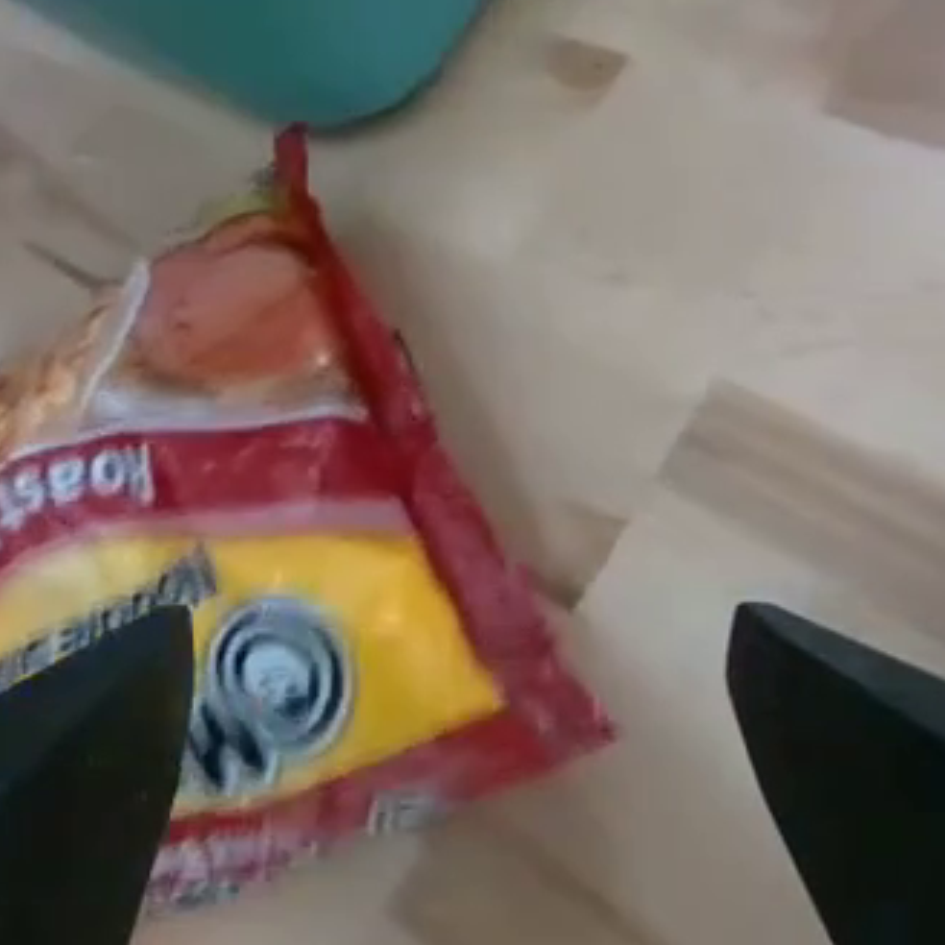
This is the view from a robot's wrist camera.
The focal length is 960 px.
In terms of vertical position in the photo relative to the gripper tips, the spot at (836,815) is further down.
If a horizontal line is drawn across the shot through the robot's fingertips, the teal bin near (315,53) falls above it.
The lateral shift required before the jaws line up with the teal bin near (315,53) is 1.0 inches left.
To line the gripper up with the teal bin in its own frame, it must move 2.8 inches up.
